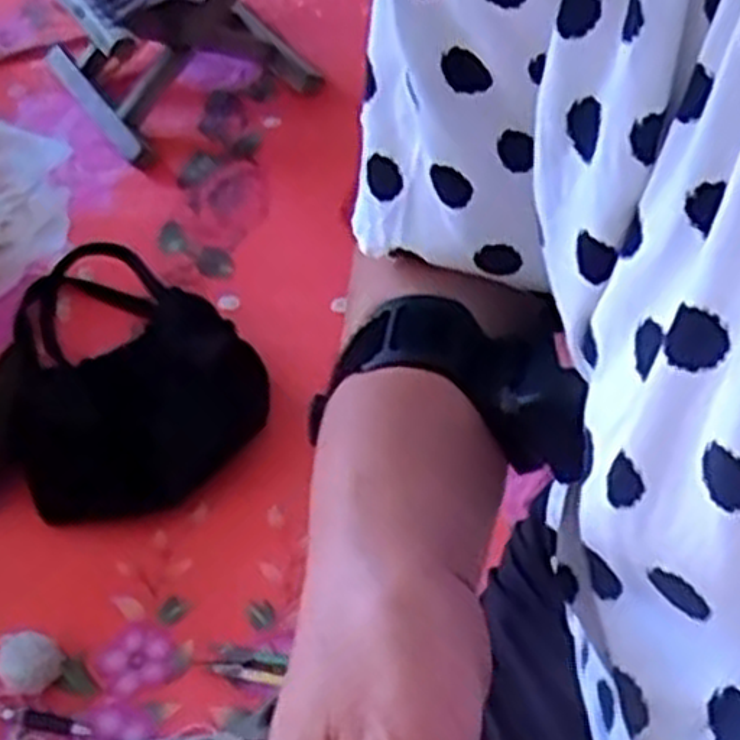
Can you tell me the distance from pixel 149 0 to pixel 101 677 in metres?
0.696

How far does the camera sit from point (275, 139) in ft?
3.837

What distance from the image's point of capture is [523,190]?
34.7 centimetres

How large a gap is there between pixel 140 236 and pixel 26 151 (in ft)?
0.785

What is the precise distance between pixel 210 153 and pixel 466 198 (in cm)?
86.3

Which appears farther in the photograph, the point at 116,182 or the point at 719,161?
the point at 116,182

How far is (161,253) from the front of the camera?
1.045 meters

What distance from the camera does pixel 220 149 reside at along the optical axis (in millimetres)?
1162

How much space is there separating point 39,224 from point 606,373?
95.8 cm

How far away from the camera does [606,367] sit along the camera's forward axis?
287 mm

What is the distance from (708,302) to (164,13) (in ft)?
3.202

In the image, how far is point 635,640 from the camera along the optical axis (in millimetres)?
283

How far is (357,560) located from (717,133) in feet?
0.457

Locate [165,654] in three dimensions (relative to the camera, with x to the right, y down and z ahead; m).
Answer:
(-0.153, 0.211, 0.783)

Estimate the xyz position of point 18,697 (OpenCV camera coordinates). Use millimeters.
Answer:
(-252, 234, 750)

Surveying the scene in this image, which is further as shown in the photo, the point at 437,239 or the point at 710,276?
the point at 437,239

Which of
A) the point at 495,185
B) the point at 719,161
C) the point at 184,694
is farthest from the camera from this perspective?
the point at 184,694

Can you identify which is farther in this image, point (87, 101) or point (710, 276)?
point (87, 101)

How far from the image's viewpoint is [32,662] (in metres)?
0.755

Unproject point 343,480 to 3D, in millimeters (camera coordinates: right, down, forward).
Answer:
(-8, 32, 307)

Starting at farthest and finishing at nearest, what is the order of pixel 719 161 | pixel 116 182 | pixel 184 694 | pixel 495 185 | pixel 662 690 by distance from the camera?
pixel 116 182
pixel 184 694
pixel 495 185
pixel 662 690
pixel 719 161

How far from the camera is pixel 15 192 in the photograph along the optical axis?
115.2 cm

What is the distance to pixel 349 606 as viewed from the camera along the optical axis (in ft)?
0.898
